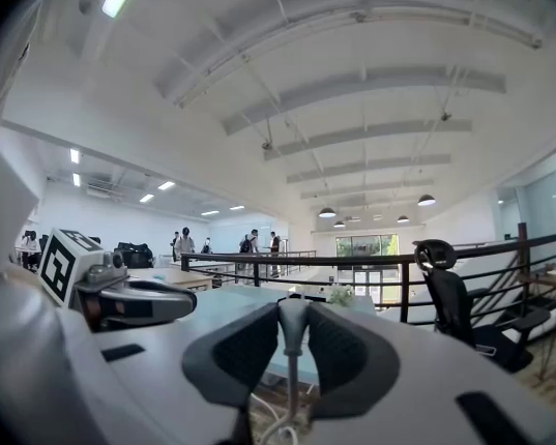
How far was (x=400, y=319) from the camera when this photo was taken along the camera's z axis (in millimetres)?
921

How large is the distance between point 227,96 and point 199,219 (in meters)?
5.687

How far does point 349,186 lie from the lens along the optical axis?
5.807 m

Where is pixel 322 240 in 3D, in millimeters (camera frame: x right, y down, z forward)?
(1825, 751, 6207)

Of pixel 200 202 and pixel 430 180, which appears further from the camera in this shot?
pixel 200 202

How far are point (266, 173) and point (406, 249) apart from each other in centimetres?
599.2

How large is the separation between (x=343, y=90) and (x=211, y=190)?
3.051 m

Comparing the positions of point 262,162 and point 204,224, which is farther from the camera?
point 204,224

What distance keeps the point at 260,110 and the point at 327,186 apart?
12.856 feet

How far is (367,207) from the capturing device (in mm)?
5885

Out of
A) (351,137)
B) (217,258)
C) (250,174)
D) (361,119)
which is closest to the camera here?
(217,258)

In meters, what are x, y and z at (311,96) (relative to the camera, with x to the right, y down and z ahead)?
(0.526, -2.217, 2.270)

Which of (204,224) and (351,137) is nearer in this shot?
(351,137)

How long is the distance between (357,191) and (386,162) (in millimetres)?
1680

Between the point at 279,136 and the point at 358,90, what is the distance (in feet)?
6.969

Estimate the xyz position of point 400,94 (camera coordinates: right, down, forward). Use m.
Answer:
(2.221, -2.462, 1.922)

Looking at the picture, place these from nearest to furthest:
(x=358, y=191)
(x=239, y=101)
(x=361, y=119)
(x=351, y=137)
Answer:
(x=239, y=101)
(x=361, y=119)
(x=351, y=137)
(x=358, y=191)

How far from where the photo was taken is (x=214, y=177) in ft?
10.222

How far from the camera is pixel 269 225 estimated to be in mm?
5823

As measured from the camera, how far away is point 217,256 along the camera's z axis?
6.445 feet

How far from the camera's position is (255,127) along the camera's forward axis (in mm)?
2463

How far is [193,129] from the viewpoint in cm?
254.9

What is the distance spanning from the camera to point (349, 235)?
5.992 meters
